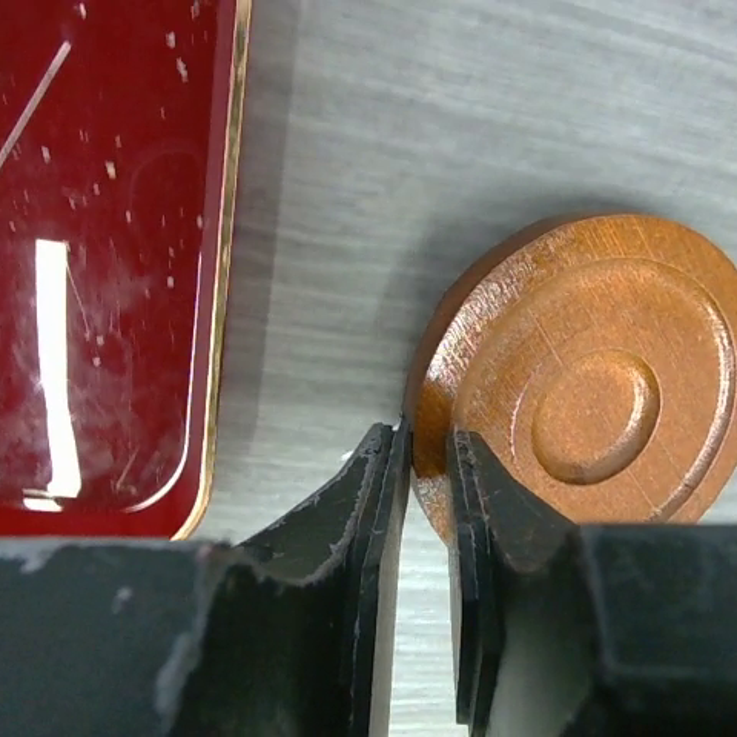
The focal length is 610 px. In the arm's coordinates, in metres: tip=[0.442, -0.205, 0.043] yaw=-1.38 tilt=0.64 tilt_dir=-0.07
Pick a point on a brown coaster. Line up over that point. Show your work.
Brown coaster: pixel (598, 346)
Spot straight below the gripper: (426, 444)
Gap right in the image ≈ 0.047 m
Gap up in the image ≈ 0.022 m
Image right, in the arm's axes = (cos(yaw), sin(yaw)) = (cos(-1.38), sin(-1.38)) = (0.190, -0.982)
Image up, in the arm's axes = (-sin(yaw), cos(yaw)) = (0.982, 0.190)
Move = gap right × image right + gap up × image up = 0.047 × (0.190, -0.982) + 0.022 × (0.982, 0.190) = (0.031, -0.042) m
Target = tip + move = (0.442, -0.205) + (0.031, -0.042) = (0.473, -0.247) m
Distance to move = √(0.031² + (-0.042)²) = 0.052 m
Already lined up (within 0.02 m)? 0.052 ≥ 0.02, so no
